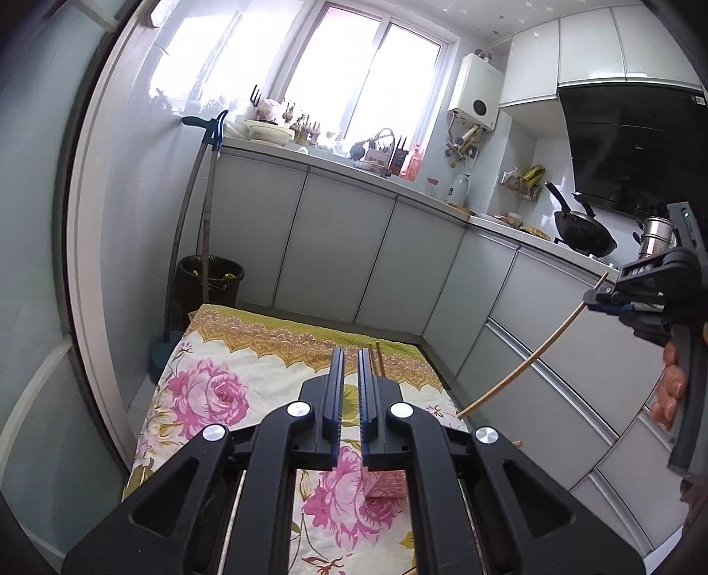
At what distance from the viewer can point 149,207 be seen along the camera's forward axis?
1.712ft

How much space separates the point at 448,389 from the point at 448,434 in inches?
49.42

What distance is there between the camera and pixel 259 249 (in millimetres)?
1093

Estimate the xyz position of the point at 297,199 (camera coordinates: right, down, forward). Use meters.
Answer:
(-0.232, -0.365, 1.047)

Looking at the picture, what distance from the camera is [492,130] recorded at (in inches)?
57.20

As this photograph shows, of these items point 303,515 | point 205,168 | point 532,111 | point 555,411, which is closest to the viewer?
point 303,515

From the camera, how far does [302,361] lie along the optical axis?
1.808ft

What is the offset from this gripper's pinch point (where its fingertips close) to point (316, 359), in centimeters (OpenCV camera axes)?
(-8.3, 11.6, 44.4)

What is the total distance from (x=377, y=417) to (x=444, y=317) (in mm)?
1296

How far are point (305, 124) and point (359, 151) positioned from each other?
1.245 feet

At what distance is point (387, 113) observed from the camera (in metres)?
1.57

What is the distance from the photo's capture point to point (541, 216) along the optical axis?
1.34 metres

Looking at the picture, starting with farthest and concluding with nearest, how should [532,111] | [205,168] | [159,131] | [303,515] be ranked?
[532,111]
[205,168]
[159,131]
[303,515]

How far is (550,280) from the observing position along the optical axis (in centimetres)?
74.4

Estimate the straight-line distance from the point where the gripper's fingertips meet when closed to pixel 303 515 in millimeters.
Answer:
280

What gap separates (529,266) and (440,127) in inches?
47.27

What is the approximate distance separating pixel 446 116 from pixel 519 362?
156.9 centimetres

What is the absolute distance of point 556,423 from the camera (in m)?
0.58

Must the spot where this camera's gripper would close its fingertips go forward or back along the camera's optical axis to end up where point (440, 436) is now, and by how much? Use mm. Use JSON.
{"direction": "back", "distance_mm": 68}

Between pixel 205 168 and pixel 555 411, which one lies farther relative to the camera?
pixel 205 168

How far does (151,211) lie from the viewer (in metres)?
0.54

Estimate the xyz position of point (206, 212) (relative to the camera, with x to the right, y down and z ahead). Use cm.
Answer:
(-38.8, -20.2, 62.3)

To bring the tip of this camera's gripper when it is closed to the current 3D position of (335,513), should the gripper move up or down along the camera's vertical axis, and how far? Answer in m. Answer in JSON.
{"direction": "down", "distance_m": 0.253}

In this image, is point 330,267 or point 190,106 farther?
point 330,267

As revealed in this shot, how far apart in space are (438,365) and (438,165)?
1.26 meters

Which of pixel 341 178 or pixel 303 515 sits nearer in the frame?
pixel 303 515

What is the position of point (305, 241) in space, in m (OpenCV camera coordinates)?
(-0.207, -0.202, 1.121)
